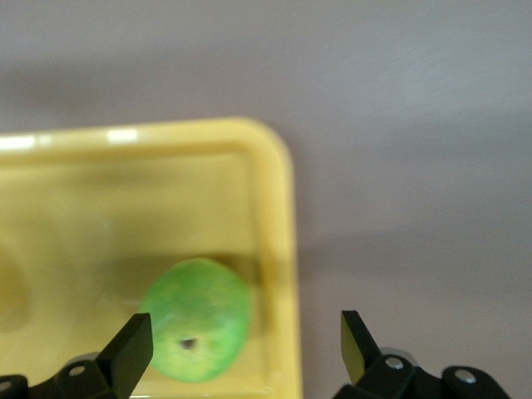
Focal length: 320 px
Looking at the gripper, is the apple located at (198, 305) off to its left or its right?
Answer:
Left
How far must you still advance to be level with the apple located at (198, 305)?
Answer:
Roughly 3.5 cm
